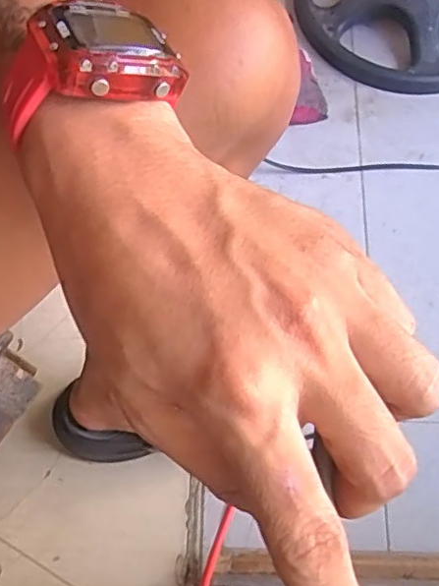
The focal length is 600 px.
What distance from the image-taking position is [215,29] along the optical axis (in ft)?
0.862

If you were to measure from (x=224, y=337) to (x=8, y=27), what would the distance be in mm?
145

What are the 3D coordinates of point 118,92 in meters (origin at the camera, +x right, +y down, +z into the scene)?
(-0.033, -0.066, 0.194)

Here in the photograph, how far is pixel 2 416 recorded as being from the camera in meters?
0.483

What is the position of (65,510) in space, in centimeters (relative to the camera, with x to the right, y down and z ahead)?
(-16.5, 23.2, 67.6)

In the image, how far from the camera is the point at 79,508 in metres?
0.676

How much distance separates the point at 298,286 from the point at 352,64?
1.010 m

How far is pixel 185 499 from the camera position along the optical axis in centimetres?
67.6

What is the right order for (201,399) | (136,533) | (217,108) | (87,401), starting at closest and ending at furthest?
1. (201,399)
2. (217,108)
3. (87,401)
4. (136,533)

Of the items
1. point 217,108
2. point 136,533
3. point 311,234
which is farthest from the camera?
point 136,533

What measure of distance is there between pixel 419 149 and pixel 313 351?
0.944 metres

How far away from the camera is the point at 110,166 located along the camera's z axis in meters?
0.184

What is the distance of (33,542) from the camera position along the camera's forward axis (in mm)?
664

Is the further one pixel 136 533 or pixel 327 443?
pixel 136 533

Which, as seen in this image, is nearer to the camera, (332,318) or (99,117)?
(332,318)

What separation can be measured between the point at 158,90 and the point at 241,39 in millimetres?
88

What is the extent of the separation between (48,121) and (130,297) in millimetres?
69

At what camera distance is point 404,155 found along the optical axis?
3.310 ft

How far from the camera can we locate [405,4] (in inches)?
41.22

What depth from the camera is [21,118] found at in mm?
197

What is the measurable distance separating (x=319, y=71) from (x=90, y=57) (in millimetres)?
984

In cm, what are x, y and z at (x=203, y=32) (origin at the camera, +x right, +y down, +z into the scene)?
(-0.7, -11.7, 26.2)
